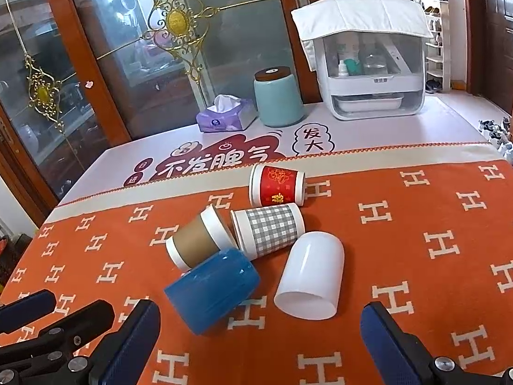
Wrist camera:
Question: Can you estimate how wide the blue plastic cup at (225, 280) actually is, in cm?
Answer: 6.8 centimetres

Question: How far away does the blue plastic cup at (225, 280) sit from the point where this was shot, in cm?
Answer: 32.8 centimetres

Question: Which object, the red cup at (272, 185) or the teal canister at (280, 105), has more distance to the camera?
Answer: the teal canister

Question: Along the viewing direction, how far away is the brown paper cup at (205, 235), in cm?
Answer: 37.8 centimetres

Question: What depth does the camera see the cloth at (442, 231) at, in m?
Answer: 0.354 metres

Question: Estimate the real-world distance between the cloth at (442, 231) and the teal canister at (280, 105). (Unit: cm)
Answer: 48.0 centimetres

